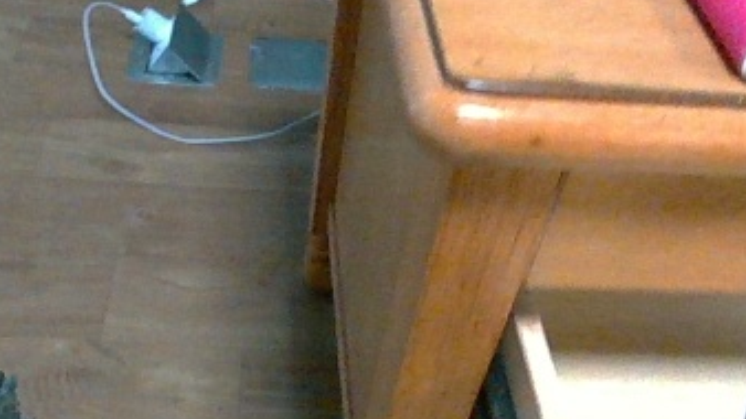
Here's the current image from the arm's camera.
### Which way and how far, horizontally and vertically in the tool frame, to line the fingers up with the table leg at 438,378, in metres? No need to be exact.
0.05m to the right, 0.17m down

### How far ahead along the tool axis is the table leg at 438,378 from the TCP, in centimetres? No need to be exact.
21cm

